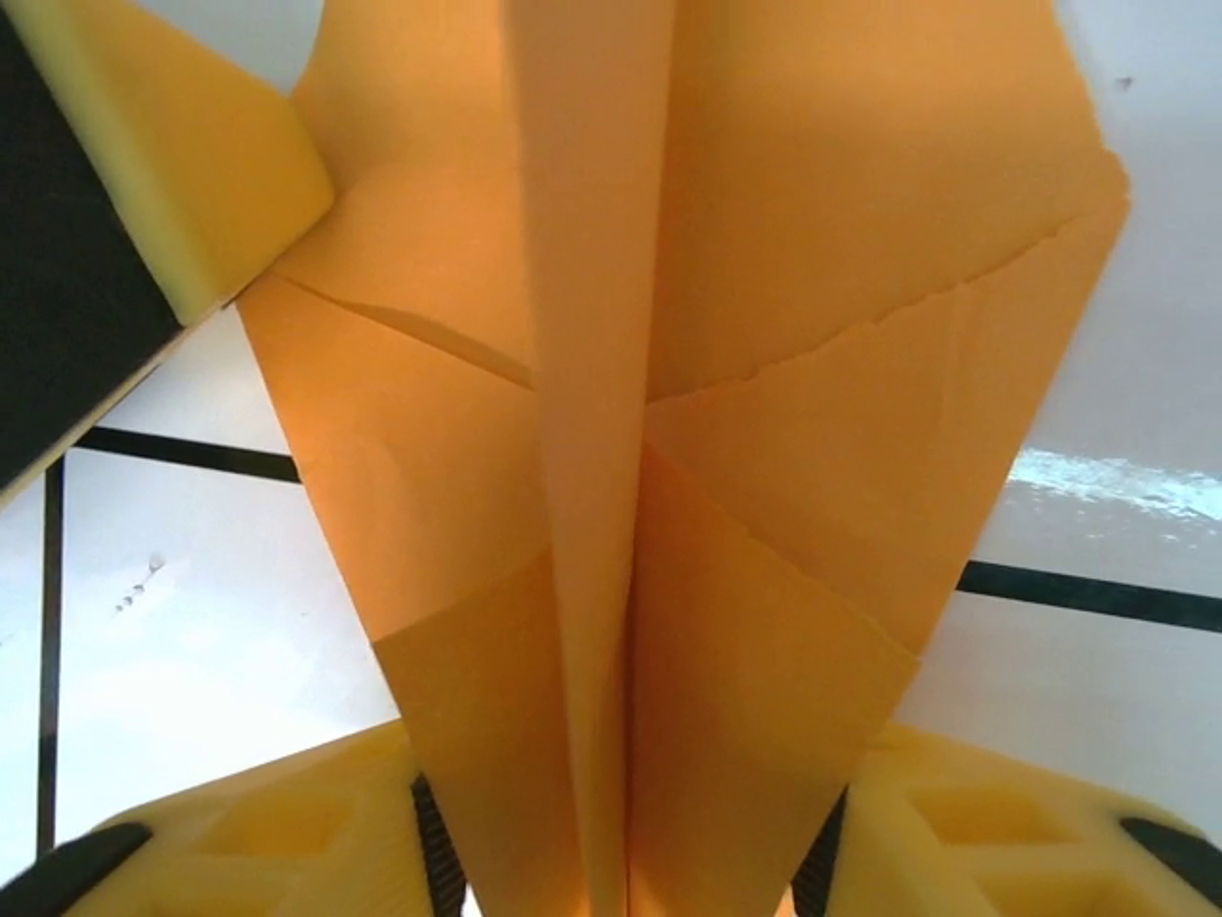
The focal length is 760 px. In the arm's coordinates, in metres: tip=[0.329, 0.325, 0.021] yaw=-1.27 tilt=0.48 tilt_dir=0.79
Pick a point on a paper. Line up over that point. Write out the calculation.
Paper: at (766, 256)
Going straight down, the gripper lands at: (627, 745)
Offset right in the image ≈ 0.017 m
Offset up in the image ≈ 0.059 m
Image right, in the arm's axes = (cos(yaw), sin(yaw)) = (cos(-1.27), sin(-1.27)) = (0.296, -0.955)
Image up, in the arm's axes = (-sin(yaw), cos(yaw)) = (0.955, 0.296)
Move = offset right × image right + offset up × image up = 0.017 × (0.296, -0.955) + 0.059 × (0.955, 0.296) = (0.061, 0.001) m
New position = tip + move = (0.329, 0.325) + (0.061, 0.001) = (0.390, 0.326) m
Distance to move = √(0.061² + 0.001²) = 0.061 m
Lined up to begin with (within 0.02 m)? 0.061 ≥ 0.02, so no
